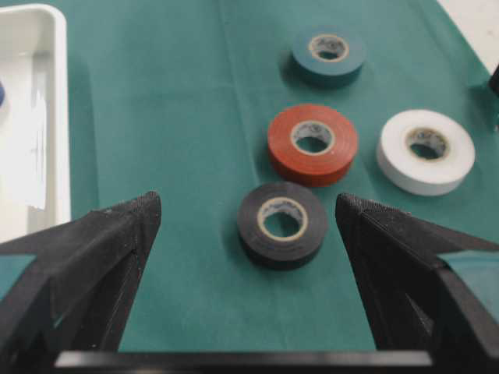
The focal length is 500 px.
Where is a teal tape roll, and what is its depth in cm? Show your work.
Pixel: (328, 52)
Opposite edges: (293, 56), (365, 56)
Apparent size = 365 - 293 = 72 px
True size ~ 6.7 cm
Distance = focal length * true size / apparent size = 500 * 6.7 / 72 = 46.5 cm
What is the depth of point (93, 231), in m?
0.117
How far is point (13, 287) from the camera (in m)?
0.090
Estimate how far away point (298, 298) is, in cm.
35.2
